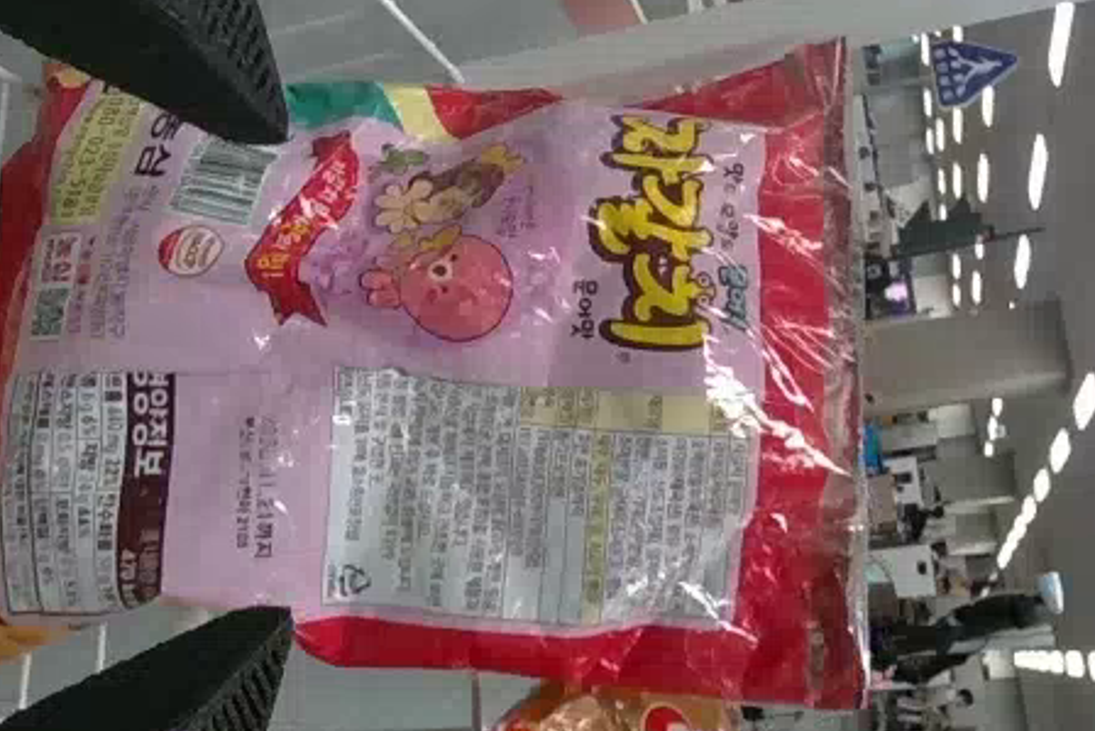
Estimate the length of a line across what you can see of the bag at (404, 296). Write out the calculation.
Physical size ≈ 15.1 cm
Endpoints: (404, 89), (404, 663)
Size in pixels = 663 − 89 = 574 px
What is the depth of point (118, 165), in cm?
22.6
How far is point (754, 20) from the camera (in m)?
0.288
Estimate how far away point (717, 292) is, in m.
0.231
